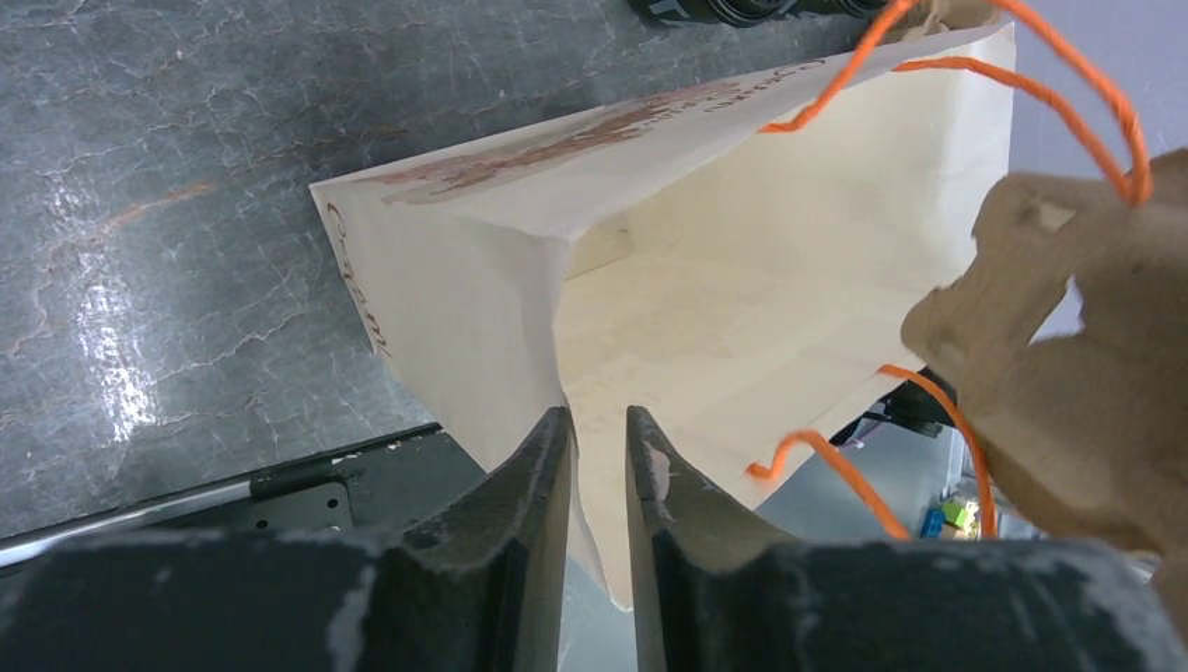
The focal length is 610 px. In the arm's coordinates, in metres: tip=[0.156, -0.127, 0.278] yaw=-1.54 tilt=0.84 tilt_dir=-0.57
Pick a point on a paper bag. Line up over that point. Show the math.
Paper bag: pixel (463, 280)
Spot straight below the gripper: (361, 286)
Offset right in the picture ≈ -0.016 m (measured in the arm's xy plane; from this camera angle, the point appears right of the landing spot)
Offset up in the picture ≈ 0.030 m
Picture right, in the arm's axes = (cos(yaw), sin(yaw)) = (cos(-1.54), sin(-1.54)) = (0.031, -1.000)
Picture up, in the arm's axes = (-sin(yaw), cos(yaw)) = (1.000, 0.031)
Move = offset right · picture right + offset up · picture up = -0.016 · (0.031, -1.000) + 0.030 · (1.000, 0.031) = (0.030, 0.017) m
Goal = tip + move = (0.156, -0.127) + (0.030, 0.017) = (0.186, -0.110) m
Distance to move = √(0.030² + 0.017²) = 0.034 m
Lined up already (within 0.02 m)? 0.034 ≥ 0.02, so no
